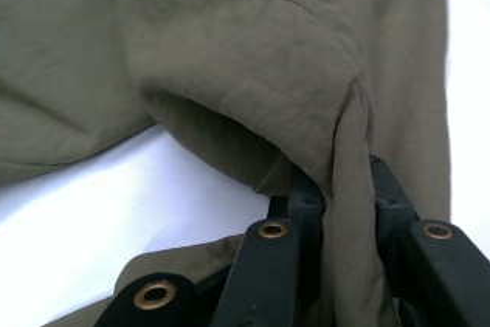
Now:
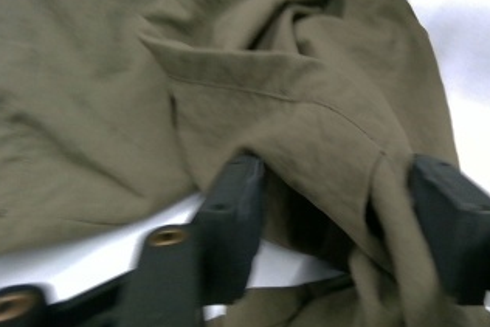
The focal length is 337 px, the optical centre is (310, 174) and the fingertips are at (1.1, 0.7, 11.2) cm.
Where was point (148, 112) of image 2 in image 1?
[88, 29]
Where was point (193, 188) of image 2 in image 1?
[147, 119]
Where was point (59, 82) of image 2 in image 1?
out of view
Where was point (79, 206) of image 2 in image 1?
[6, 145]
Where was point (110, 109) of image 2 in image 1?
[38, 26]
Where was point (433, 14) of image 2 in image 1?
out of view
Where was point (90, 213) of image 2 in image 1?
[21, 152]
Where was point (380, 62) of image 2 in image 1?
out of view
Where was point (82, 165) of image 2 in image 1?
[6, 95]
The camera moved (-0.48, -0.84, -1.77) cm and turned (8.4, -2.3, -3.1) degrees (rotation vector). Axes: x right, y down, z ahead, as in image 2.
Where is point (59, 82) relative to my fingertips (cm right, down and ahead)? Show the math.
In image 1: out of view, so can't triangulate
Estimated depth ≈ 15.1 cm
Right of the camera ≈ -11.4 cm
Down from the camera ≈ -4.2 cm
From the fingertips = (right, down, depth) - fingertips = (-11.4, -4.2, 15.1) - (1.1, 0.7, 11.2) = (-12.5, -4.9, 3.9) cm
Between the fingers? no
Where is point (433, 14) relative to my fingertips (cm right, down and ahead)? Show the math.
In image 1: out of view, so can't triangulate
Estimated depth ≈ 25.7 cm
Right of the camera ≈ 9.5 cm
Down from the camera ≈ -12.3 cm
From the fingertips = (right, down, depth) - fingertips = (9.5, -12.3, 25.7) - (1.1, 0.7, 11.2) = (8.4, -13.0, 14.5) cm
Between the fingers? no
